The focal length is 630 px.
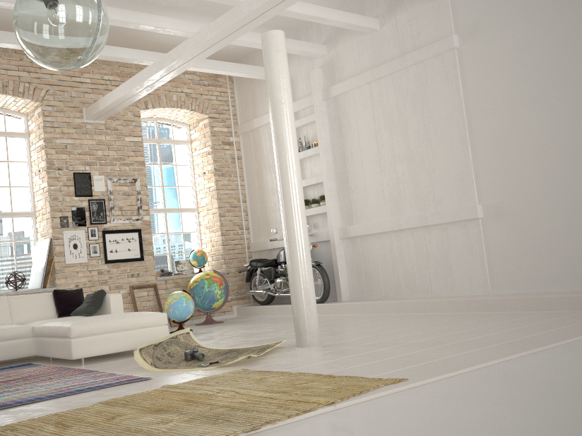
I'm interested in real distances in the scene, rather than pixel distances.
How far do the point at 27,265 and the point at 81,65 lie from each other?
7285 millimetres

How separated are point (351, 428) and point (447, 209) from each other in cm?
617

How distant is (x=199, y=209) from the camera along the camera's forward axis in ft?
38.9

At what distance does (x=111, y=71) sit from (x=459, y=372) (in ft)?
26.7

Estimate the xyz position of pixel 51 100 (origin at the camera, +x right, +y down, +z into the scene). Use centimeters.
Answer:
(-374, -186, 951)

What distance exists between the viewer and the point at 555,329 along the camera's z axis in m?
5.76

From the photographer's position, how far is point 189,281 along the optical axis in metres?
10.8

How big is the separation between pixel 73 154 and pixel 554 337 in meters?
7.27

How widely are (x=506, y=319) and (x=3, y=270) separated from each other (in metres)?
7.09

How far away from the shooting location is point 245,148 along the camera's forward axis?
39.1ft

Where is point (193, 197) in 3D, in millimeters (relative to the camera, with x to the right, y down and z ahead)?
(-1853, -400, 11905)

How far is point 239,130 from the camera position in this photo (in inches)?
469

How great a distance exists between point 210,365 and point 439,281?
177 inches

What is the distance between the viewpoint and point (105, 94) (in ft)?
33.4

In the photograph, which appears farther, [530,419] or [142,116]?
[142,116]

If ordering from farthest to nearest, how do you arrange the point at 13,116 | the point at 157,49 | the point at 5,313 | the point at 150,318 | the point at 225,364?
the point at 157,49
the point at 13,116
the point at 5,313
the point at 150,318
the point at 225,364

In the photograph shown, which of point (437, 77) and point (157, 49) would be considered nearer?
point (437, 77)

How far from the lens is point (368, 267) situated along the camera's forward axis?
9811mm

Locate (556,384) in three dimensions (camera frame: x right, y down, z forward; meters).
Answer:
(1.42, 0.90, 3.62)

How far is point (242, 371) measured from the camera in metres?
4.82

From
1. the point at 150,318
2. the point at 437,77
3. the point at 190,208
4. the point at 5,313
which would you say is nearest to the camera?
the point at 150,318

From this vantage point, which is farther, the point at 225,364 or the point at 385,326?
the point at 385,326

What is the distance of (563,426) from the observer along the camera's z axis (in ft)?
9.17
